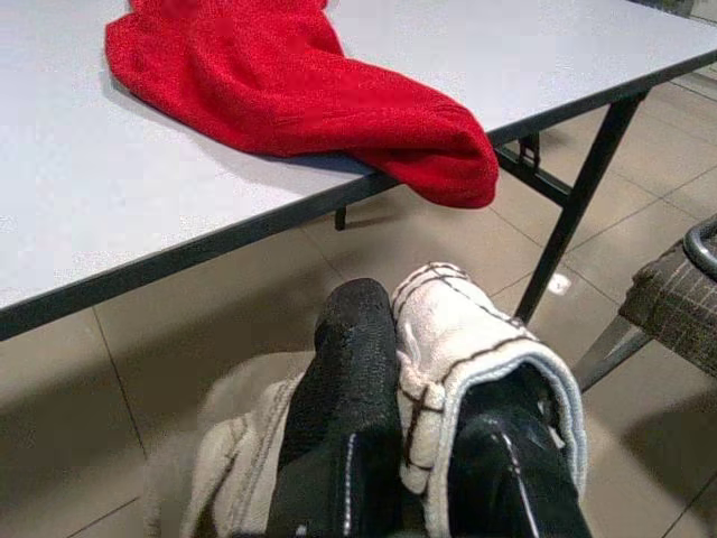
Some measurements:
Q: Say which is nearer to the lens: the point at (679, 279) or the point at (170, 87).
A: point at (170, 87)
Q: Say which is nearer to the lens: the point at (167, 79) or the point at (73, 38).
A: point at (167, 79)
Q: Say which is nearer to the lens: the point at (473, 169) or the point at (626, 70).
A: point at (473, 169)
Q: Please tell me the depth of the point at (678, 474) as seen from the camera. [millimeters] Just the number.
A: 808
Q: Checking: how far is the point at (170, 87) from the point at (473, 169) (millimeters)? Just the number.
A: 182
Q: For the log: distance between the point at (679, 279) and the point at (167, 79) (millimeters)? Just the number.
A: 665
